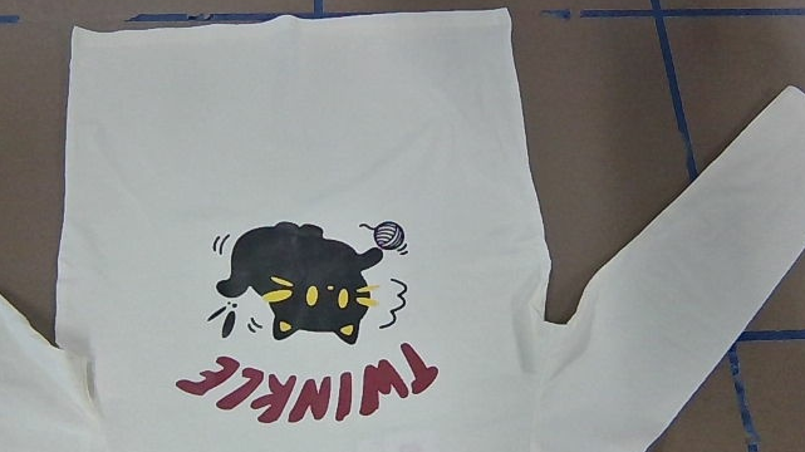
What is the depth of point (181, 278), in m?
0.852
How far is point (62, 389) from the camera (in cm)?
79.2
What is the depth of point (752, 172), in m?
0.933
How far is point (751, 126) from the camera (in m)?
0.958
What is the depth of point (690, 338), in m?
0.851
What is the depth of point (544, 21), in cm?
101.1
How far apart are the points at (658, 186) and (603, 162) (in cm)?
6.3
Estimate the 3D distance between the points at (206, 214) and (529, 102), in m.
0.373
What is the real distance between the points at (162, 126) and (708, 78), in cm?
61.4
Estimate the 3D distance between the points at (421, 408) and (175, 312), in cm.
25.3
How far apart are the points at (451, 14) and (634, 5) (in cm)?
22.0
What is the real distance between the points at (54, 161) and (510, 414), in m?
0.528
